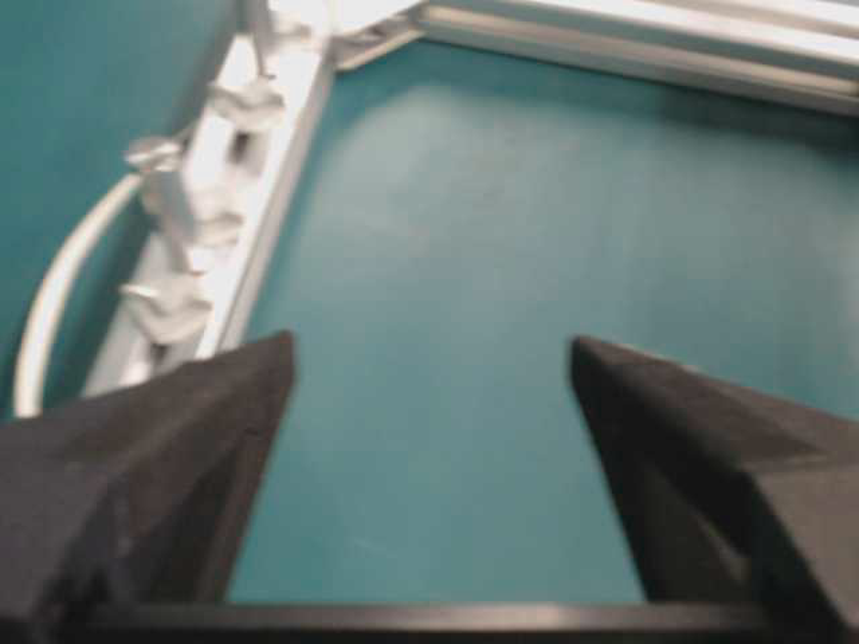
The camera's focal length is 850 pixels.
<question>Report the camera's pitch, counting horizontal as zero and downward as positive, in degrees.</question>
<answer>61 degrees</answer>
